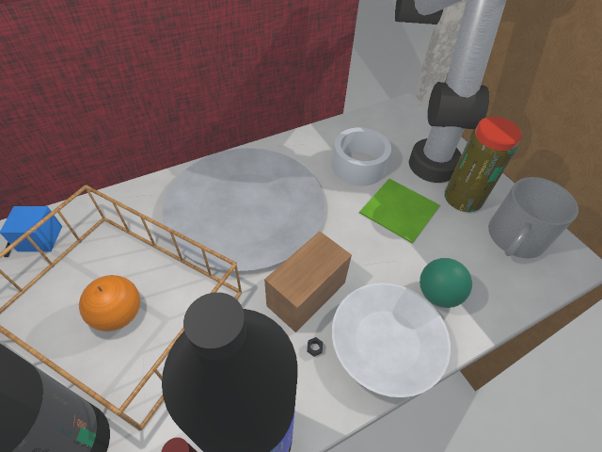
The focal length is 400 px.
### If I drew a straight line from the point at (378, 48) to the block located at (307, 280), how long would it be? A rough figure will do.
about 240 cm

### What's the z-distance of the block located at (307, 280) from the camera? A rough figure will do.
about 48 cm

### Is the gap between the camera and the ball located at (446, 282) smaller than 21 cm?
no

### I want to know how far the bottle located at (231, 379) is from the camera. A rough figure will do.
about 21 cm

### Give me the range from the camera to the point at (432, 104). A rough figure will do.
about 63 cm

### Distance from camera: which is greater, the point at (42, 239) or the point at (378, 48)?
the point at (378, 48)

### Depth reading at the point at (219, 366)? A rough figure will do.
about 21 cm

### what depth is the plate located at (245, 208) at
A rough figure will do.
about 64 cm

